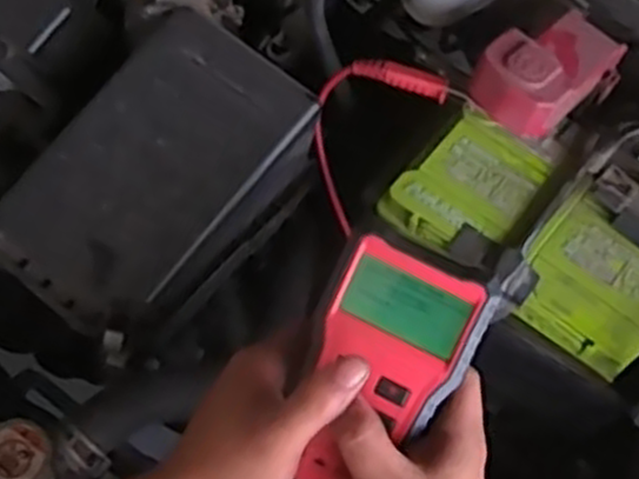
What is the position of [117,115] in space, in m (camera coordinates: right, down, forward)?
(-0.128, -0.078, 0.550)

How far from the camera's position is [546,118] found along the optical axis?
0.53 metres

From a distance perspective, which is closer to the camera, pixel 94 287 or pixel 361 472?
pixel 361 472

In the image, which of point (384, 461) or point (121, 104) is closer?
point (384, 461)

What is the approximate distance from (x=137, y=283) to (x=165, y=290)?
0.74 inches

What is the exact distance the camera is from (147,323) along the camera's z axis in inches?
21.62

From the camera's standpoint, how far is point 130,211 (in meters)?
0.54

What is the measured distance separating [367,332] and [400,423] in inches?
1.93

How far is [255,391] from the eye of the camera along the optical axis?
0.44 m

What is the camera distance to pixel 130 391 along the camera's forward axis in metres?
0.62

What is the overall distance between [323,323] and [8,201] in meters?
0.23

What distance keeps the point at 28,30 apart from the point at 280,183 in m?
0.20

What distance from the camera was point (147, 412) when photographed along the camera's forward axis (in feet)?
2.04

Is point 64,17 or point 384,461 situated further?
point 64,17

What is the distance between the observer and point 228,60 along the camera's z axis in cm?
55.2

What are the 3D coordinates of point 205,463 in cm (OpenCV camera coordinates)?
(-5.6, 11.0, 42.8)

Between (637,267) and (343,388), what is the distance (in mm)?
226

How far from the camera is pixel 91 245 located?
0.54m

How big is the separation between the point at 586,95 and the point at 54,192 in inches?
13.58

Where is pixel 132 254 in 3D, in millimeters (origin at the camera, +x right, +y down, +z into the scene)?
(-114, 9, 534)

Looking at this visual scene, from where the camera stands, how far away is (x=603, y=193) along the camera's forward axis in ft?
1.73
